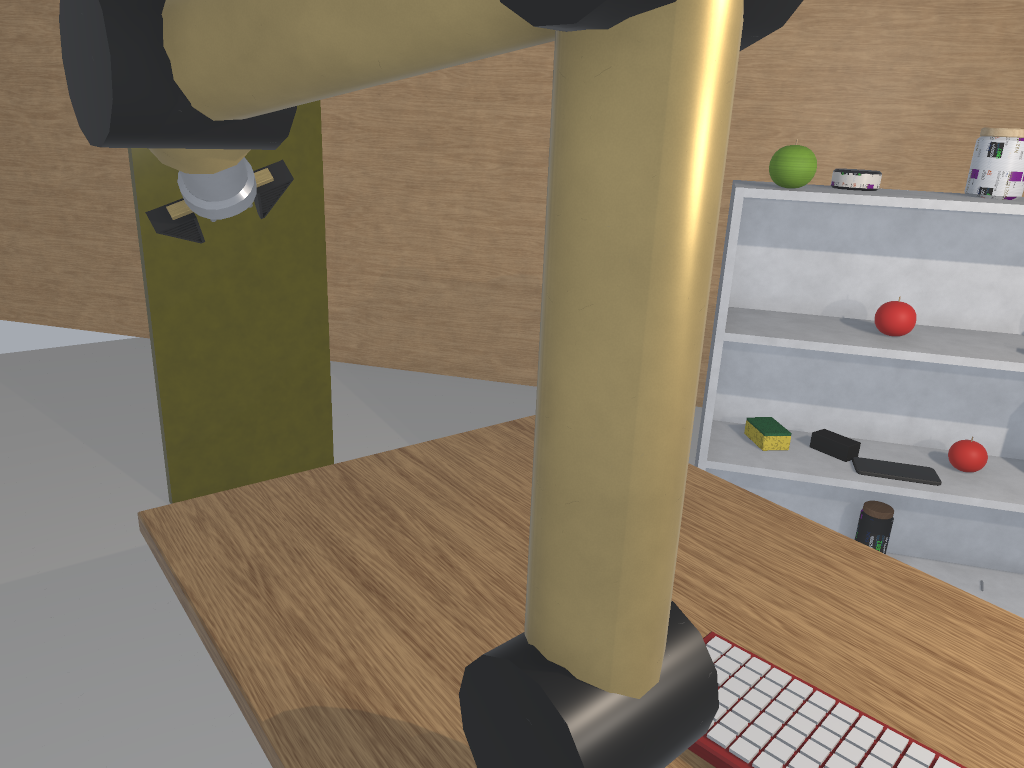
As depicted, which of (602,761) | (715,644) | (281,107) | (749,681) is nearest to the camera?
(602,761)

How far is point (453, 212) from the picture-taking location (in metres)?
3.359

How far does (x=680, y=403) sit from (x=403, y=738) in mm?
381

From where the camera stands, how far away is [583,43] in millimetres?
322

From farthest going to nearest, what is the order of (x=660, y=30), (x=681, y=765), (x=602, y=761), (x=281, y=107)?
(x=681, y=765), (x=281, y=107), (x=602, y=761), (x=660, y=30)

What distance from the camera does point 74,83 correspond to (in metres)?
0.503

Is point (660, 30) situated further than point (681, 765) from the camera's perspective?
No

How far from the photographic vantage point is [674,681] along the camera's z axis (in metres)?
0.441

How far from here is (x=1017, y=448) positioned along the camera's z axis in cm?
156.0

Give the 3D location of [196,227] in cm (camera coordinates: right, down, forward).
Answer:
(-29.0, -14.4, 69.1)

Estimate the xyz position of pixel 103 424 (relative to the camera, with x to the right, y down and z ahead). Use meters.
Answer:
(-1.564, 0.155, 2.880)

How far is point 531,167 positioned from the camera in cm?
321.3

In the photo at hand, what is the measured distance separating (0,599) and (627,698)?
6.465ft

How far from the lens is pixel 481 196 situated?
3.305 metres

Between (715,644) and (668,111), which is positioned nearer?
(668,111)

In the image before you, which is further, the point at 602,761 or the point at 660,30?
the point at 602,761

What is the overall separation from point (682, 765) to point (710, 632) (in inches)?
6.03

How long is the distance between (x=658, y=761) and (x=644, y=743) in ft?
0.082

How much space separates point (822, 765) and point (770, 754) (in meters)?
0.037

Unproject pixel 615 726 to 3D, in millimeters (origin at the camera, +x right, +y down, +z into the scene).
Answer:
(56, 185, 407)

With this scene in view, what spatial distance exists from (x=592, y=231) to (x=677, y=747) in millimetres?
310

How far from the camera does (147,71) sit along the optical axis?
0.454 m

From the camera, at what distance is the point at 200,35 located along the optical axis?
43.8 cm
